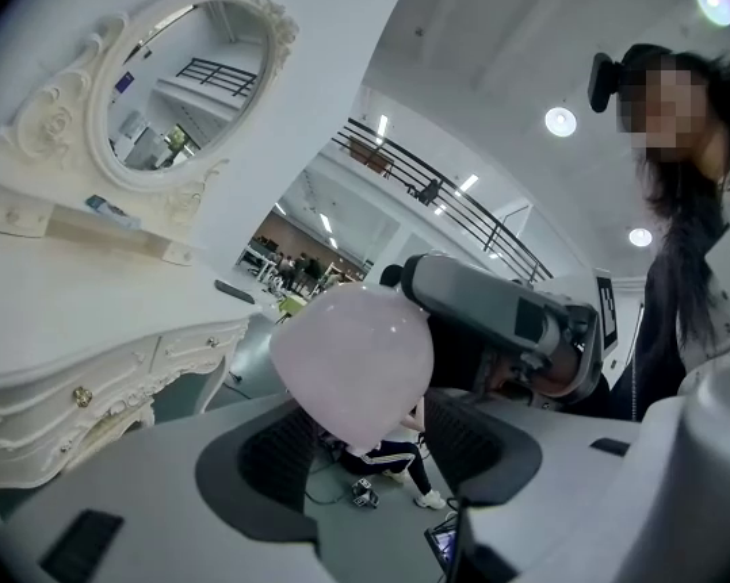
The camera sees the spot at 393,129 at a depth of 164.5 in.
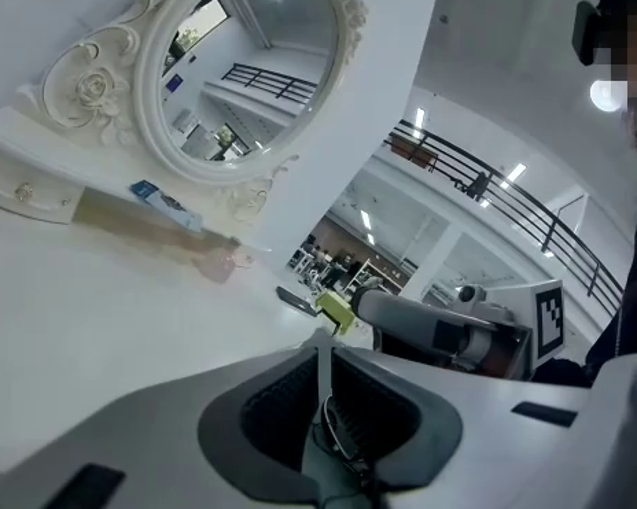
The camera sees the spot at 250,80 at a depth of 163.5 in.
